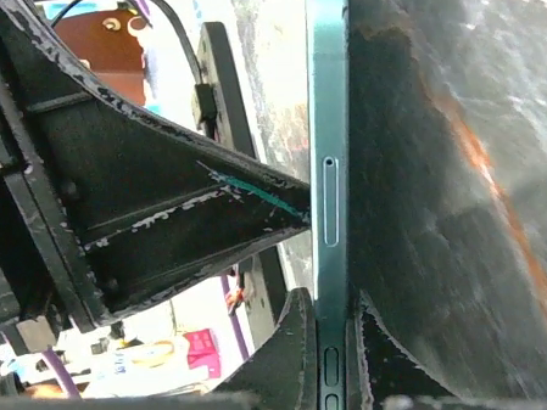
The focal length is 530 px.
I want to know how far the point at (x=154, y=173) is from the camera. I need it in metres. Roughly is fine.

0.16 metres

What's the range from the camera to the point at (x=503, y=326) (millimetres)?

101 millimetres

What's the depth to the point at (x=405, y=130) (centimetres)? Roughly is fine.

13 centimetres

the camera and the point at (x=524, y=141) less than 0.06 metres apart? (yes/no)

no

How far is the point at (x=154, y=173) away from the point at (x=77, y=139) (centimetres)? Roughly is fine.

2 centimetres

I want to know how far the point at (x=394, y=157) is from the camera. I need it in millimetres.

134 millimetres

